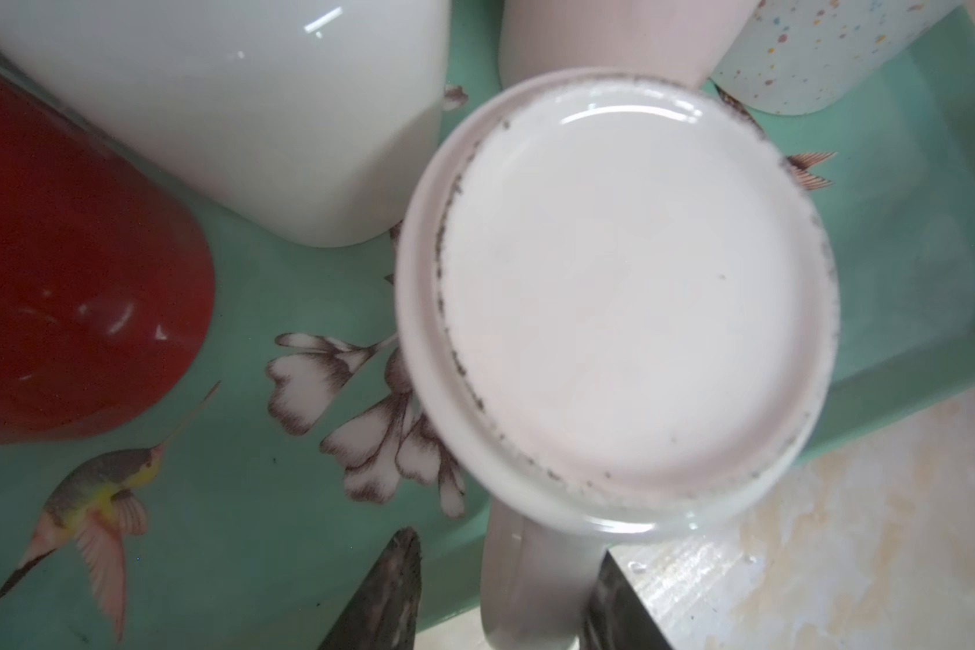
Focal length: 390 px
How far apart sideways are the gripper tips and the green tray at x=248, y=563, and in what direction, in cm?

left: 7.7

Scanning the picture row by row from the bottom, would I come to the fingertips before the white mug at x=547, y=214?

yes

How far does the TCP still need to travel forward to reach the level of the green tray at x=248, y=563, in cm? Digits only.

1.9

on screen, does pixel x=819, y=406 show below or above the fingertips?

above

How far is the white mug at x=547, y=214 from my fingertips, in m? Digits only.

0.076

